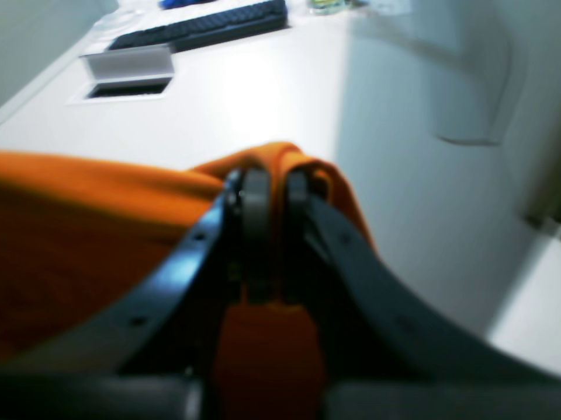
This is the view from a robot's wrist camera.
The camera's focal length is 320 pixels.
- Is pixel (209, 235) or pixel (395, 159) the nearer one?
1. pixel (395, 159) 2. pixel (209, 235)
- 2
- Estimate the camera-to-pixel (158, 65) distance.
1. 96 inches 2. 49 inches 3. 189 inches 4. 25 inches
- 4
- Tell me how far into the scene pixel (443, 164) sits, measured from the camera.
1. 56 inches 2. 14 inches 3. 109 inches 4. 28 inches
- 2
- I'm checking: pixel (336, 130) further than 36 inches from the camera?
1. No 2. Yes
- 1
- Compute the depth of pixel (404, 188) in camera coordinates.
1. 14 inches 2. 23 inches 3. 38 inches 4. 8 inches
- 1
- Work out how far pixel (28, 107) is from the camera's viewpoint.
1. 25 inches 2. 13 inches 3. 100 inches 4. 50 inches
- 1
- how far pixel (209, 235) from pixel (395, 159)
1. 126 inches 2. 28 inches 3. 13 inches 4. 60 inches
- 3
